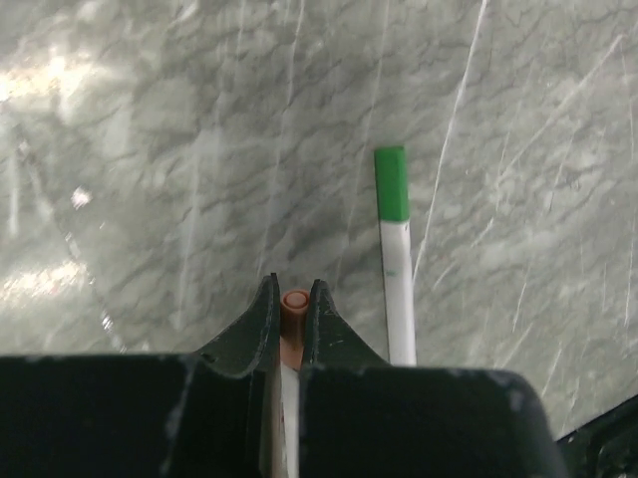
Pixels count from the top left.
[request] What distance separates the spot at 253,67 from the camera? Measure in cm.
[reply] 13.4cm
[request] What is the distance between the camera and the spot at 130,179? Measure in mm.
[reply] 131mm
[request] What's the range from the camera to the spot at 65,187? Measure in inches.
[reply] 4.9in
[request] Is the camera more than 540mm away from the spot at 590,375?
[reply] nope
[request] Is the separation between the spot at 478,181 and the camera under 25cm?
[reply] yep
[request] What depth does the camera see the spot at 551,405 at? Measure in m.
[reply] 0.266m
